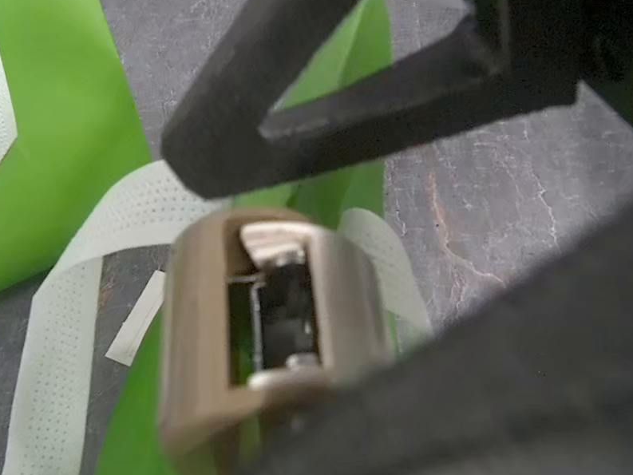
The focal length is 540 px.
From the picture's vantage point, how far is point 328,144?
9.7cm

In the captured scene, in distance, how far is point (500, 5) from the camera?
0.305 ft

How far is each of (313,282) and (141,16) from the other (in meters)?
0.584

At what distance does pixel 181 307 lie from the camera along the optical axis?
0.221 ft

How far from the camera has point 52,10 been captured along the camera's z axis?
0.937 feet

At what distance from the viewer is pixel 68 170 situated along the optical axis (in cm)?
31.8

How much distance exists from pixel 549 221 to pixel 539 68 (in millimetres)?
354

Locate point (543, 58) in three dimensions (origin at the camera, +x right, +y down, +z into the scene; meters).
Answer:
(0.040, -0.030, 0.102)

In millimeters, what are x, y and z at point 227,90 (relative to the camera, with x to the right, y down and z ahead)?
(-14, -21, 82)

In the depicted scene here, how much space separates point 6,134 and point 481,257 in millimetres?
326

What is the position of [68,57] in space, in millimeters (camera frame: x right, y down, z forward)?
(-144, -97, 296)

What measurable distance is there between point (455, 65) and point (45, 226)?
300mm

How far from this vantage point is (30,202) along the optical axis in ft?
1.033

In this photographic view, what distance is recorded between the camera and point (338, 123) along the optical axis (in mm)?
96

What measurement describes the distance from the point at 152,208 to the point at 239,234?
0.071 m

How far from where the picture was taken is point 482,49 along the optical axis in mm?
106

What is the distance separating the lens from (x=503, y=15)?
94 mm

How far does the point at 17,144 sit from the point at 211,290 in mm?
287
